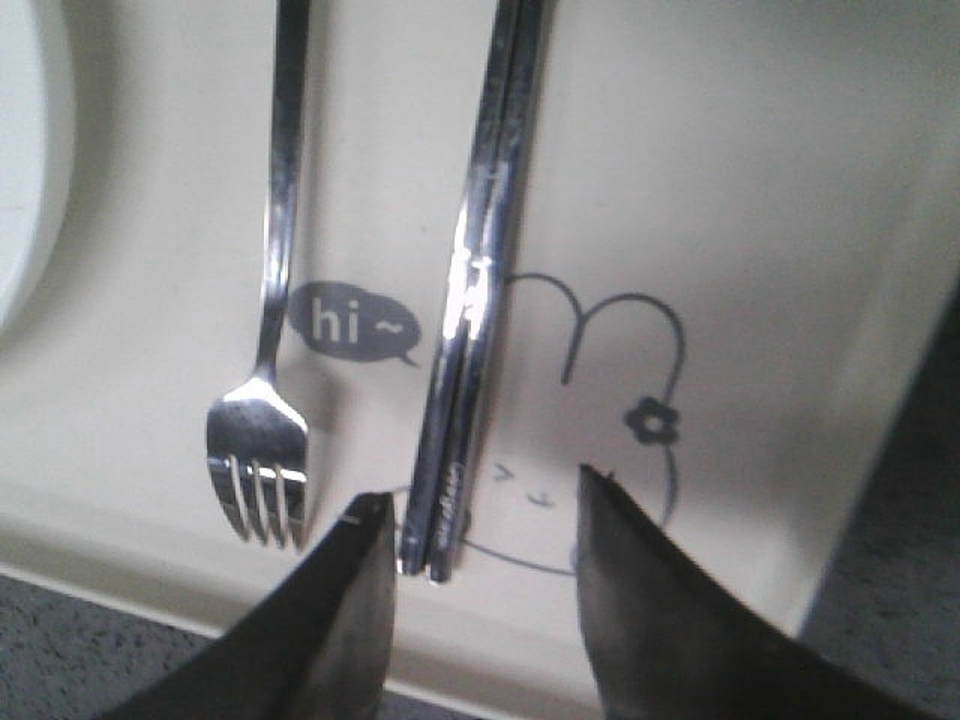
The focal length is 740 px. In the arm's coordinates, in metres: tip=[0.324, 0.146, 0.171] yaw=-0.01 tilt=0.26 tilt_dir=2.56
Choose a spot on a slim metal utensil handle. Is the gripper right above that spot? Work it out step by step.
Slim metal utensil handle: pixel (485, 225)
Going straight down, the gripper lands at: (544, 429)
Offset right in the picture ~ -0.011 m
Offset up in the picture ~ 0.047 m
Picture right, in the arm's axes = (cos(yaw), sin(yaw)) = (cos(-0.01), sin(-0.01)) = (1.000, -0.010)
Picture up, in the arm's axes = (-sin(yaw), cos(yaw)) = (0.010, 1.000)
Move = offset right * picture right + offset up * picture up = -0.011 * (1.000, -0.010) + 0.047 * (0.010, 1.000) = (-0.011, 0.047) m
Target = tip + move = (0.324, 0.146) + (-0.011, 0.047) = (0.313, 0.193) m
Length of the move = sqrt((-0.011)**2 + 0.047**2) = 0.048 m
Lined up (within 0.02 m)? 0.048 >= 0.02, so no
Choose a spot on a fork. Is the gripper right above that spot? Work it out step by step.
Fork: pixel (255, 431)
Going straight down, the gripper lands at: (544, 429)
Offset right in the picture ~ -0.063 m
Offset up in the picture ~ 0.002 m
Picture right, in the arm's axes = (cos(yaw), sin(yaw)) = (cos(-0.01), sin(-0.01)) = (1.000, -0.010)
Picture up, in the arm's axes = (-sin(yaw), cos(yaw)) = (0.010, 1.000)
Move = offset right * picture right + offset up * picture up = -0.063 * (1.000, -0.010) + 0.002 * (0.010, 1.000) = (-0.063, 0.003) m
Target = tip + move = (0.324, 0.146) + (-0.063, 0.003) = (0.261, 0.149) m
Length of the move = sqrt((-0.063)**2 + 0.003**2) = 0.063 m
Lined up (within 0.02 m)? 0.063 >= 0.02, so no
